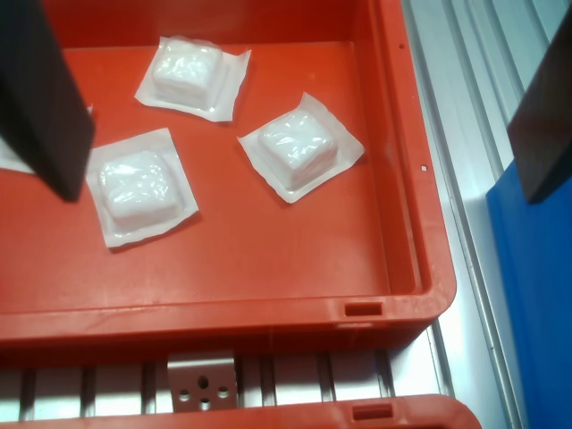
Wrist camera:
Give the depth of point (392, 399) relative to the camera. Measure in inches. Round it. Relative to the camera, point (392, 399) sits at a depth of 11 in.
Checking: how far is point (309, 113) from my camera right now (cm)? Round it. The camera is separated from point (309, 113) by 43 cm.
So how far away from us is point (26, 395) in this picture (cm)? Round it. Point (26, 395) lies at roughly 36 cm from the camera.
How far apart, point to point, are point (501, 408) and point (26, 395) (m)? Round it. The direct distance between point (501, 408) and point (26, 395) works out to 0.31 m.
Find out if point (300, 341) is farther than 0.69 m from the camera no
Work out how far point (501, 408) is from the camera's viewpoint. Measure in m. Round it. The z-distance from the camera to point (501, 408) is 0.37 m.
